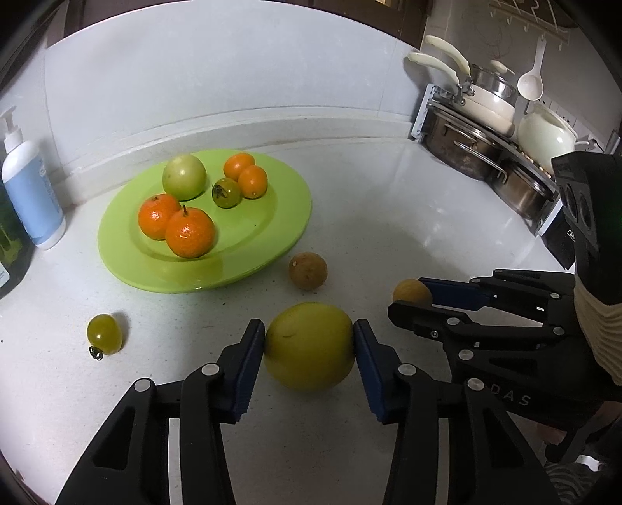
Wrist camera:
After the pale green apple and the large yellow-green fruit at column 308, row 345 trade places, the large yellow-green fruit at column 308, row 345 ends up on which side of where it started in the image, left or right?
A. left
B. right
A. left
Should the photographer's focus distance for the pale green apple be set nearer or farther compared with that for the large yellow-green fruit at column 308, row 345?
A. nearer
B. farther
B. farther
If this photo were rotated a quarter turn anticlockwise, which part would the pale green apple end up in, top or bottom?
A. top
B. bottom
B. bottom
